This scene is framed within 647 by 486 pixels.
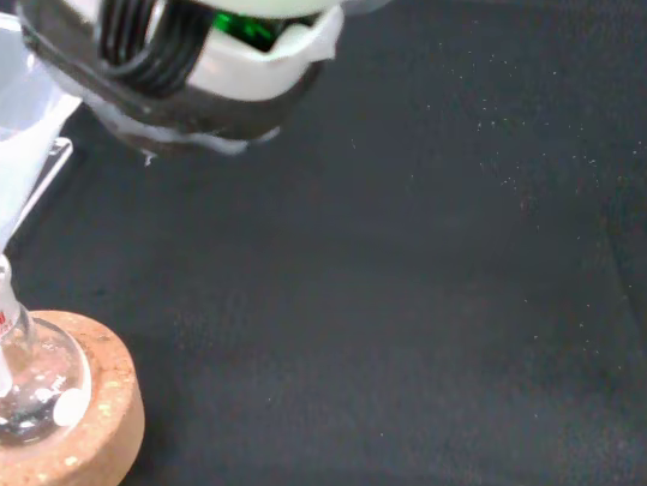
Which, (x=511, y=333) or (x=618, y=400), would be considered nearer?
(x=618, y=400)

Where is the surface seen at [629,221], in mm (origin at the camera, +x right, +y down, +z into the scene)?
(159, -11, 383)

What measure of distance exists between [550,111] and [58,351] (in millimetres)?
330

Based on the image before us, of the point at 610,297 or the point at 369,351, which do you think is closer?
the point at 369,351

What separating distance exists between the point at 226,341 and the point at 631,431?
16.9cm

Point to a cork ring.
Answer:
(76, 471)

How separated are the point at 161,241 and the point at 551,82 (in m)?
0.28

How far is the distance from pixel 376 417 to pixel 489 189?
16.2cm

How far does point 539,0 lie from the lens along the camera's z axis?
56.7 centimetres

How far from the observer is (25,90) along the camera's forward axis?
7.83 inches

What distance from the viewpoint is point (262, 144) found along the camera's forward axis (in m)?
0.42

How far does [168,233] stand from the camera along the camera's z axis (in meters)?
0.36

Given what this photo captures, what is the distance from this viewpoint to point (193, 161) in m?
0.41

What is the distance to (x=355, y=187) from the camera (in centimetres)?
39.4

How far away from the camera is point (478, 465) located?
0.908ft

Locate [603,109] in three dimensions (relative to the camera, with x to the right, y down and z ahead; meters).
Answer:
(0.174, -0.083, 0.460)

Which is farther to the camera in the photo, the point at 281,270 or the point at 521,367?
the point at 281,270

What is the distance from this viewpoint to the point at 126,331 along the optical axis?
317 mm
